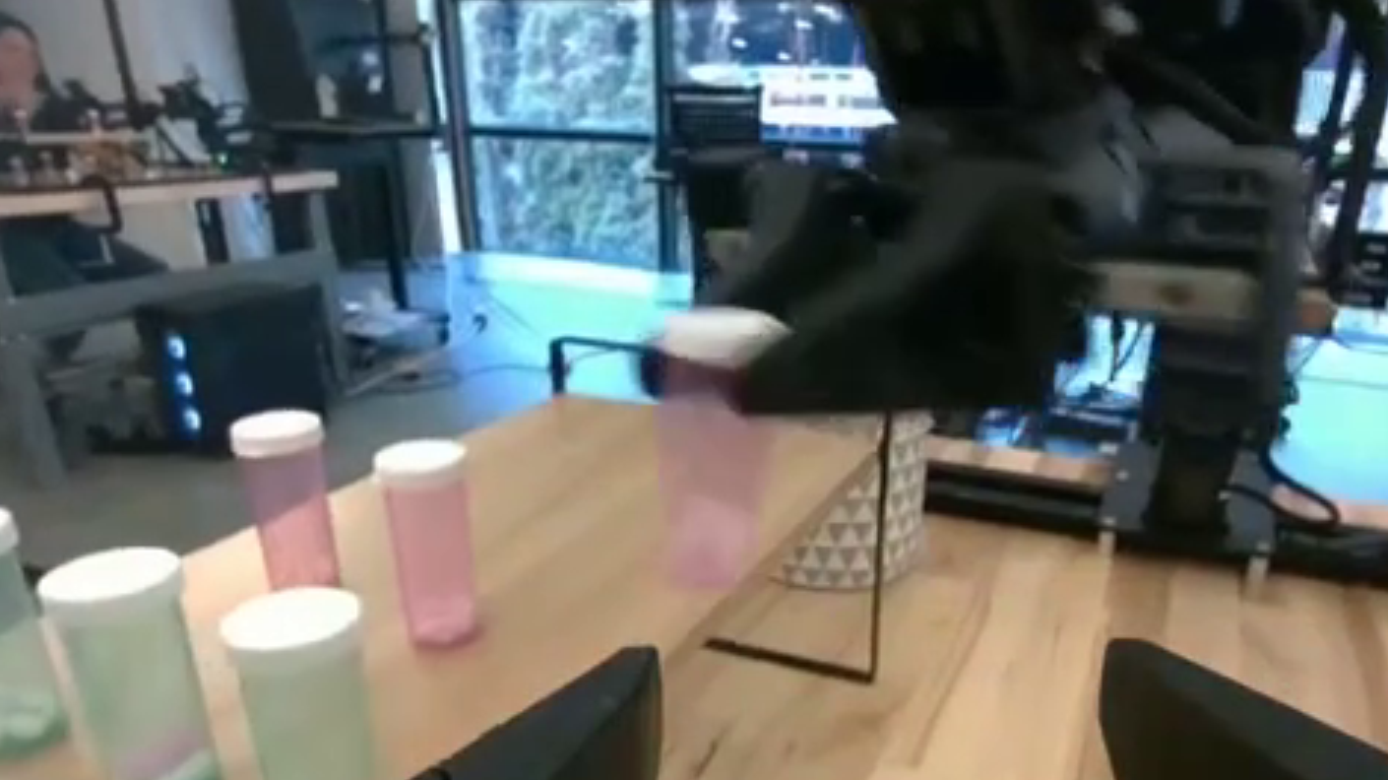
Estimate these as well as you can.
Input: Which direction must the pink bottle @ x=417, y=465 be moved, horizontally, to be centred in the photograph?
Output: right
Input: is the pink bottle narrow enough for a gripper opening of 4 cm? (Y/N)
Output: Y.
